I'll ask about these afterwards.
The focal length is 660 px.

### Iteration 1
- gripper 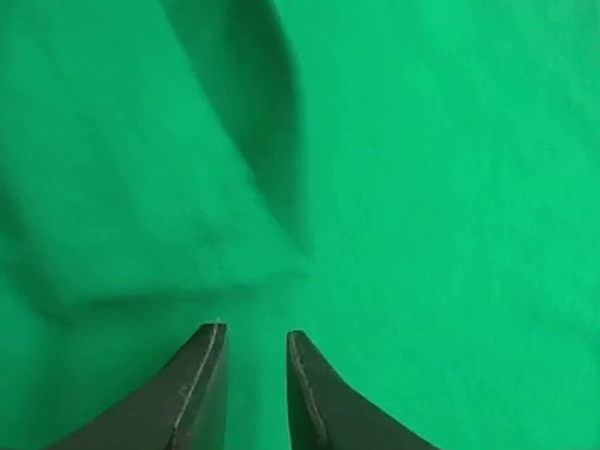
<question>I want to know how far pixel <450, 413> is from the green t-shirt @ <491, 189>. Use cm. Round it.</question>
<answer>8 cm</answer>
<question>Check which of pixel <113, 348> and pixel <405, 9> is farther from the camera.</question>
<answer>pixel <405, 9></answer>
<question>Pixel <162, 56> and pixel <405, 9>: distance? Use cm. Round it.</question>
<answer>9 cm</answer>
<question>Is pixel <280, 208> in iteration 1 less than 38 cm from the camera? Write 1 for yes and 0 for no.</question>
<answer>1</answer>

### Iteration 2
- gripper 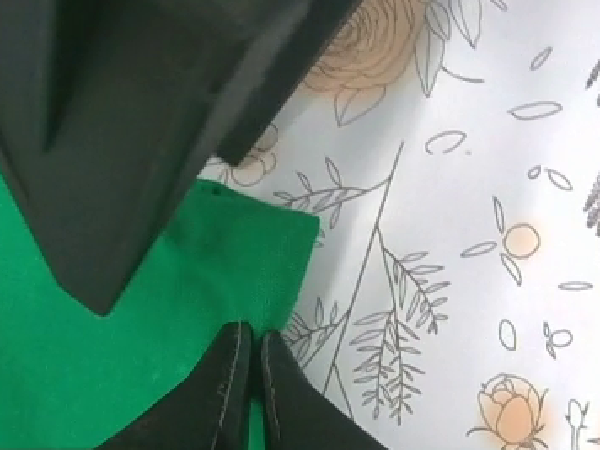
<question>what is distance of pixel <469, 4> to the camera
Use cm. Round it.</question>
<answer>18 cm</answer>
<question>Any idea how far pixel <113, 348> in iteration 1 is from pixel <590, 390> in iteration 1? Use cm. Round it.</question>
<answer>18 cm</answer>
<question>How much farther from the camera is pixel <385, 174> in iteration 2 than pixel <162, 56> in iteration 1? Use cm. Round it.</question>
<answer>3 cm</answer>
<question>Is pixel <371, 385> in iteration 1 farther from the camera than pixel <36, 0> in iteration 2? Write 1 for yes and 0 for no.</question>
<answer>1</answer>
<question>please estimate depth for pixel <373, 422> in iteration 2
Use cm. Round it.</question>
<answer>18 cm</answer>
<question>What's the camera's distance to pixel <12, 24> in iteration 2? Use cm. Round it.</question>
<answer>9 cm</answer>
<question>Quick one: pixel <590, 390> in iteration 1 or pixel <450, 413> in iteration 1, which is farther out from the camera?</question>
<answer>pixel <590, 390> in iteration 1</answer>
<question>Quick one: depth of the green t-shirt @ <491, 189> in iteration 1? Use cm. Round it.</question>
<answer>23 cm</answer>
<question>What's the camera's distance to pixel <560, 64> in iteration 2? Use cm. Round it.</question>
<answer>18 cm</answer>
